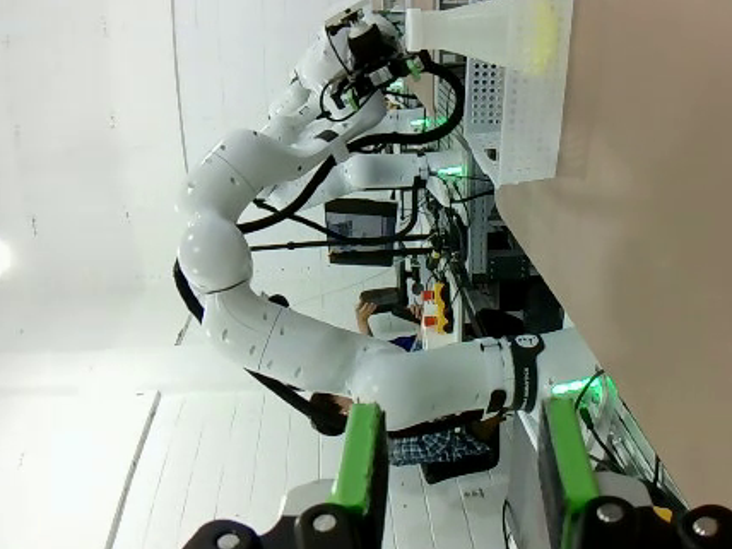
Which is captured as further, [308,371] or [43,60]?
[43,60]

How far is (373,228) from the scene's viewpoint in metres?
2.880

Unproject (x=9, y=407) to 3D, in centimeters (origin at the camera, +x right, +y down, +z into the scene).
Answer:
(-238.1, 86.3, 358.3)

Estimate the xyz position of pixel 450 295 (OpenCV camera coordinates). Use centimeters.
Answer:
(29.9, 7.3, 218.5)

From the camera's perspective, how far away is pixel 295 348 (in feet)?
3.005

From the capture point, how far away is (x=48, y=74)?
381.9cm

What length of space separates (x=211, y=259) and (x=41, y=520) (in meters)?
2.781

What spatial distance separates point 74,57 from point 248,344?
379.8cm

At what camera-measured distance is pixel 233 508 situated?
115.92 inches

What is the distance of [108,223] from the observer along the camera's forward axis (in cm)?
433.2

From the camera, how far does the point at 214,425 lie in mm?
3486

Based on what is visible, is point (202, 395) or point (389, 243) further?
point (202, 395)

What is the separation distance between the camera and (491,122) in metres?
0.876

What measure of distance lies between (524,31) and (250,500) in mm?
2871

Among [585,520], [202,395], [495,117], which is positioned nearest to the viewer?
[585,520]

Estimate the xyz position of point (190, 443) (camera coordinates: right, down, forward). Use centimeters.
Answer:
(-101.3, 95.4, 336.3)

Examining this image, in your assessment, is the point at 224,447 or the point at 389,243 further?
the point at 224,447

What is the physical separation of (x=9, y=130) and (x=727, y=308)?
15.366ft

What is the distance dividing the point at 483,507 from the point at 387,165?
177.8 centimetres

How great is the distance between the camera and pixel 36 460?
10.440ft

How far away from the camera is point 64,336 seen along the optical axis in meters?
4.406

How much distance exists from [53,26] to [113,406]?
257.4cm

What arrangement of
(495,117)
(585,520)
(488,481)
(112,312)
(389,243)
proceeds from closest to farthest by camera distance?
(585,520) → (495,117) → (389,243) → (488,481) → (112,312)
